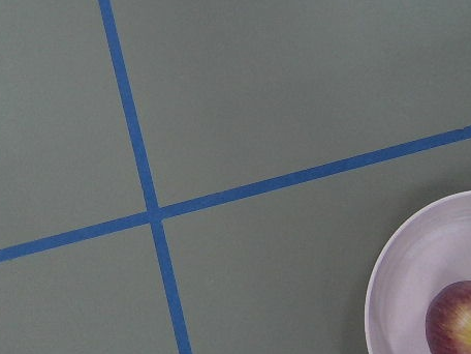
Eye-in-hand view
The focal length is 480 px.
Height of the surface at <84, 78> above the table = 0.0 cm.
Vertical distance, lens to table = 40.6 cm.
